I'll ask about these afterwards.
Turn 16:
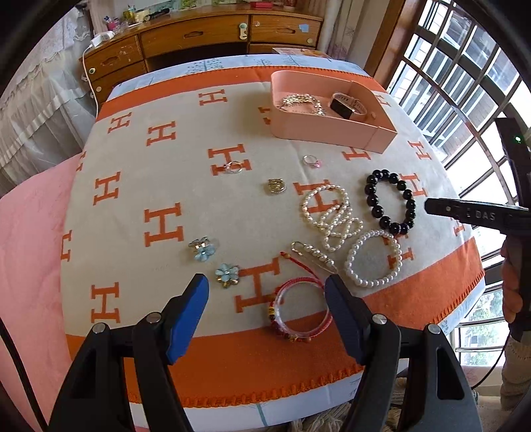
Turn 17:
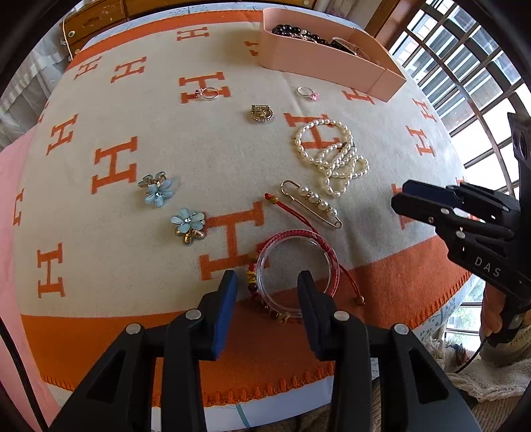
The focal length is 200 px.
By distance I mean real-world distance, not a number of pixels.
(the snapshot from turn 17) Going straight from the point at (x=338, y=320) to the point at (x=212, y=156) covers 13 centimeters.
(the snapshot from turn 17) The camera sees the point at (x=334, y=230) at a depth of 15 centimeters.
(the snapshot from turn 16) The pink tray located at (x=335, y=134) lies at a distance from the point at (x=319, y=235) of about 14 centimeters.
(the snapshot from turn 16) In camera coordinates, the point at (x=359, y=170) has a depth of 24 centimeters.
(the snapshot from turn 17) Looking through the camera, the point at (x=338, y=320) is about 7 centimeters away.
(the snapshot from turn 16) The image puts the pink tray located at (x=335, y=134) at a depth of 24 centimeters.
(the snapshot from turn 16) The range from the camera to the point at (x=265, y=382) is 15 centimeters.
